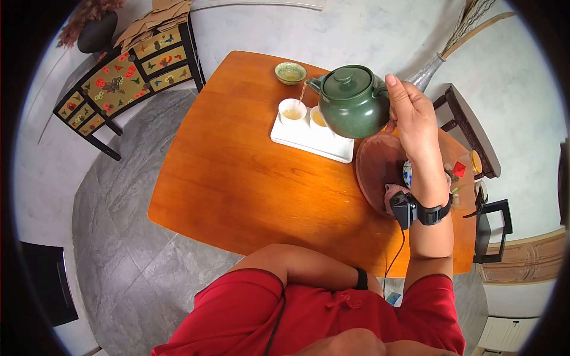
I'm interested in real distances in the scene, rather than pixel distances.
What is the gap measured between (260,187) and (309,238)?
0.504 ft

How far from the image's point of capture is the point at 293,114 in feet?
1.289

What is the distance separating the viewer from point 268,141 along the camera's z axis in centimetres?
41.9

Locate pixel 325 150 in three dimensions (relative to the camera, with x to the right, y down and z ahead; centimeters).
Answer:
(7.6, -8.1, 43.6)

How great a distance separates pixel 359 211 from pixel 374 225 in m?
0.059

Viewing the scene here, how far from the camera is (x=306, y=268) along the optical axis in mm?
290

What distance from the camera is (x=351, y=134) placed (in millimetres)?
257

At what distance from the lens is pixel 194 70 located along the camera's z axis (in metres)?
0.714

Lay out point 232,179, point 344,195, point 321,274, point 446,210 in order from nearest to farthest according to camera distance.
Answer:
1. point 446,210
2. point 321,274
3. point 232,179
4. point 344,195

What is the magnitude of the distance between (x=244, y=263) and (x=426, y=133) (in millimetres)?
313

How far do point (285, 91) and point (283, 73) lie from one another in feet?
0.206

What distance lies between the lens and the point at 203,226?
1.109 feet

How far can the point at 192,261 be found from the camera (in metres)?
0.929

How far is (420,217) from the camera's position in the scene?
9.34 inches

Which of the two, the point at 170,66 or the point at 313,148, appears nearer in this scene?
the point at 313,148

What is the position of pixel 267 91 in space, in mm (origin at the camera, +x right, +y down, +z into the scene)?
(-74, -257, 460)

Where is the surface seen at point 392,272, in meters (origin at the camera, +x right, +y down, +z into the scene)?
(0.260, 0.234, 0.391)

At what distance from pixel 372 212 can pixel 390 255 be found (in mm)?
131

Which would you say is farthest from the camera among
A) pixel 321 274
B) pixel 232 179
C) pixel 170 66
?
pixel 170 66

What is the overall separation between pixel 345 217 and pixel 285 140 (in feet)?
0.747

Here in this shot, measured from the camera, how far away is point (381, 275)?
396 mm

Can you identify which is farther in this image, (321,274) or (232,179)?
(232,179)
